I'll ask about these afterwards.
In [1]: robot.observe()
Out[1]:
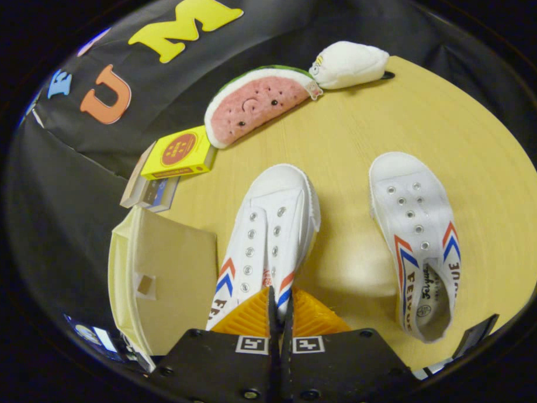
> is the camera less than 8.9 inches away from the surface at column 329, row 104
no
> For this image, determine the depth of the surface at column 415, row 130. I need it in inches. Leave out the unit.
8.3
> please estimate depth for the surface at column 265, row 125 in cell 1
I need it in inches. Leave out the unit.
16.6
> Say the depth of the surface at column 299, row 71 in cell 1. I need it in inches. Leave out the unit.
12.6
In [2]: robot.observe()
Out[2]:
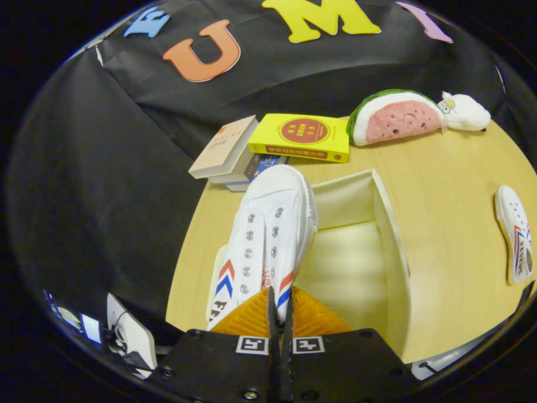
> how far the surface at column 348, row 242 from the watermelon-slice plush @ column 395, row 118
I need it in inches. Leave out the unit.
14.1
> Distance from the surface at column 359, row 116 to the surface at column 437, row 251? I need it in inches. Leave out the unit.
15.6
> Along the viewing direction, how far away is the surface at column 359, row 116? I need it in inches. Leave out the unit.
15.2
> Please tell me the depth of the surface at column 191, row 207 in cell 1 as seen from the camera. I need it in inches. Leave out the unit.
17.8
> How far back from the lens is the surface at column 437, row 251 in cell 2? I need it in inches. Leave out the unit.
8.3
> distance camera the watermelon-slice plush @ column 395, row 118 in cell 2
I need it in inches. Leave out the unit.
13.2
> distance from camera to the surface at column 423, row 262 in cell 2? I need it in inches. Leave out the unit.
8.5
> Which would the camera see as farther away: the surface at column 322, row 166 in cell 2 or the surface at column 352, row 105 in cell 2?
surface at column 352, row 105 in cell 2
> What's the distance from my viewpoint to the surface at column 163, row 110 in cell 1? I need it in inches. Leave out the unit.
23.6
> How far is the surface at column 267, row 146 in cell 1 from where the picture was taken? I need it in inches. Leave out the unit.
15.2
